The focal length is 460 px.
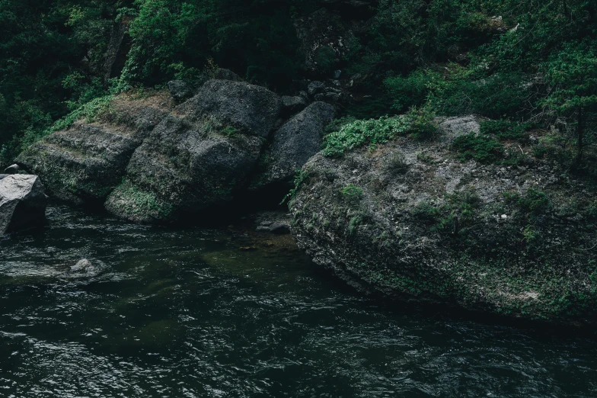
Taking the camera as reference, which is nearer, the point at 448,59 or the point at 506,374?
the point at 506,374

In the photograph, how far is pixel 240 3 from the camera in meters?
17.3

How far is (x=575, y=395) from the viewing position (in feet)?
23.9

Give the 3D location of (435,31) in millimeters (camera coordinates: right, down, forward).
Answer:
(5316, -6465, 17906)

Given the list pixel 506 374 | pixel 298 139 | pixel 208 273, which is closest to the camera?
pixel 506 374

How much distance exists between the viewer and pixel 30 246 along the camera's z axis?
13719mm

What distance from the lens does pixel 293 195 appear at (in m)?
13.0

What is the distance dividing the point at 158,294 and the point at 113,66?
51.0 ft

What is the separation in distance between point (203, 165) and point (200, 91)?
11.4ft

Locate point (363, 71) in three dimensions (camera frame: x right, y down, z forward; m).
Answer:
(2.56, -5.02, 18.22)

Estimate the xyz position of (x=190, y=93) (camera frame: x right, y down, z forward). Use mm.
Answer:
(-4160, -4072, 17875)

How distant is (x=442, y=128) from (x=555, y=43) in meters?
5.32

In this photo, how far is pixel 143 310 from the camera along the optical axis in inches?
400

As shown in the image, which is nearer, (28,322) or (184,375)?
(184,375)

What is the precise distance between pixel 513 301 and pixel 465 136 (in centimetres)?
450

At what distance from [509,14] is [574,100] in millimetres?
7660

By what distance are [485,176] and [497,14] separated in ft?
35.2

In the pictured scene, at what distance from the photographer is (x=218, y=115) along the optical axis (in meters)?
16.1

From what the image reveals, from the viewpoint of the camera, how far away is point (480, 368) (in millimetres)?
8023

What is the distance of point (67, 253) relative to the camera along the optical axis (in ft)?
43.2

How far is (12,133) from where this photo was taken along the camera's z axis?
76.3ft

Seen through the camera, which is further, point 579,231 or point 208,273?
point 208,273

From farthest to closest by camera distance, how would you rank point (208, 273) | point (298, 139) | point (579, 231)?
point (298, 139)
point (208, 273)
point (579, 231)
